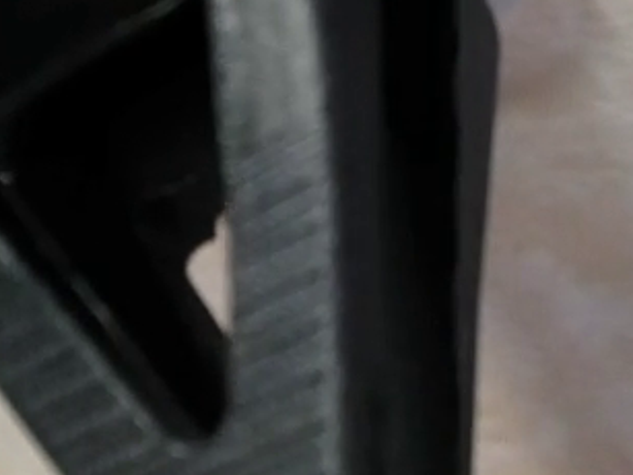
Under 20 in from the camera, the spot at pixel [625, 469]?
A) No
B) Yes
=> B
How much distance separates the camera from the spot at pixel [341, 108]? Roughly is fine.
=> 3 in
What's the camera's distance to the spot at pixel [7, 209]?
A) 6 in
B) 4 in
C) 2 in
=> B
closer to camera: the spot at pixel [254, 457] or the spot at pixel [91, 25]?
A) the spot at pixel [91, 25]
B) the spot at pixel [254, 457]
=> B
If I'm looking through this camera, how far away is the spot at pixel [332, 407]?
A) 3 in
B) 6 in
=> A
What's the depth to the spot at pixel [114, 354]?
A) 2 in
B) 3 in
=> B
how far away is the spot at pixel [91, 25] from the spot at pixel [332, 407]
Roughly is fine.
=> 2 in
